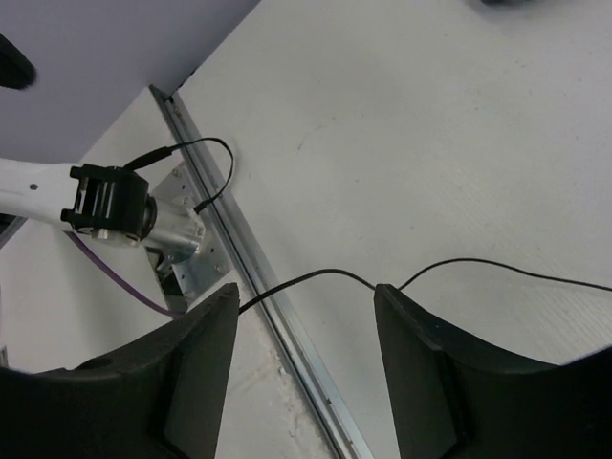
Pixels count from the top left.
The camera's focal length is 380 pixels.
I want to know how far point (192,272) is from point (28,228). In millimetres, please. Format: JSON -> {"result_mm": 477}
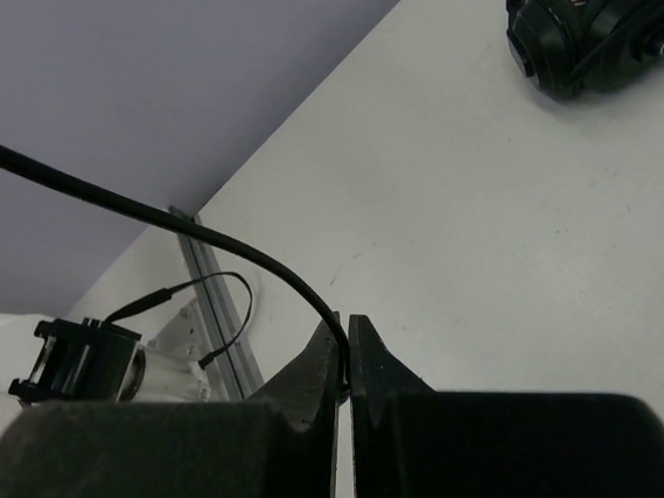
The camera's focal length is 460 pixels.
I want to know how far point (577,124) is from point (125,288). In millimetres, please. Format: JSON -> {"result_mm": 604}
